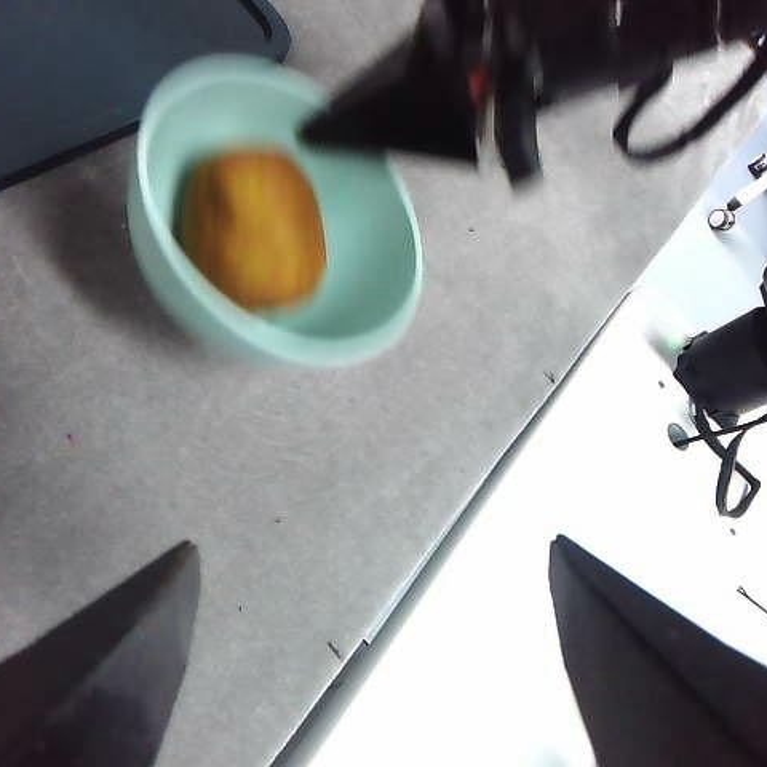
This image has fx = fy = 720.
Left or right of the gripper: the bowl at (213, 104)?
left
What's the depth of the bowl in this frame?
30 cm
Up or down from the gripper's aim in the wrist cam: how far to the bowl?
up by 7 cm
